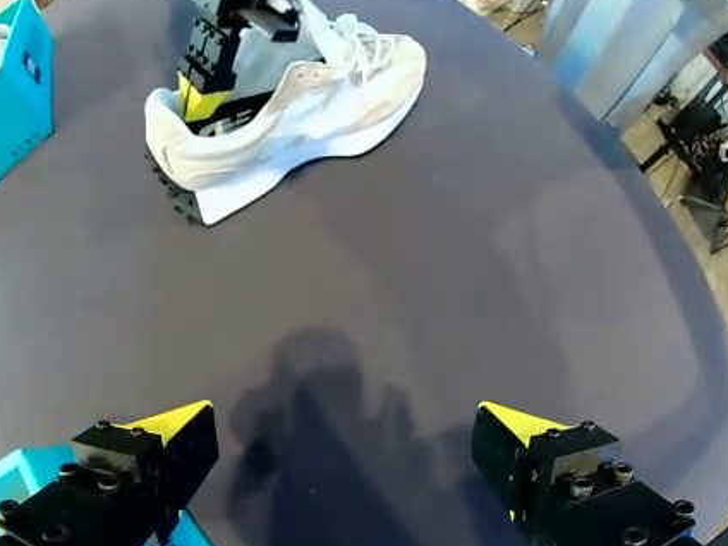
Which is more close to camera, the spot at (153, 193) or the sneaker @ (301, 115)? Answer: sneaker @ (301, 115)
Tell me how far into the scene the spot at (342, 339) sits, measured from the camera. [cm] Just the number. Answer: 28.1
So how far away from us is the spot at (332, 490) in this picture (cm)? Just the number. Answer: 24.2
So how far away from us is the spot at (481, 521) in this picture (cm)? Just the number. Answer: 24.0
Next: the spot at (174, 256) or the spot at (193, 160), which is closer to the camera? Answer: spot at (193, 160)
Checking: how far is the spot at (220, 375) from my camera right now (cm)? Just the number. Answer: 26.2
